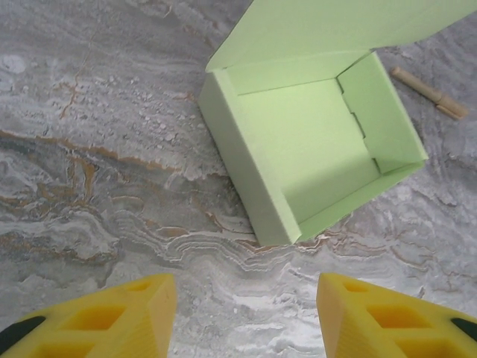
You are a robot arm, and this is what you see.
### How far left or right of the fingertips is the tan stick at <446, 104>? Answer in a sentence.
Laterally, the tan stick at <446, 104> lies away from the gripper tips by 9.6 inches to the right.

### Next target the paper box at <310, 126>: what gripper-frame move gets the fingertips there? Answer in a sentence.
The hand-frame displacement from the fingertips to the paper box at <310, 126> is 2.0 inches to the right, 0.3 inches up and 6.4 inches forward.

### Along the tool's pointing axis, how far past the tip is the tan stick at <446, 104>? Answer in a sentence.
Counting only the direction the gripper points, the tan stick at <446, 104> is ahead of the jaw tips by 11.5 inches.

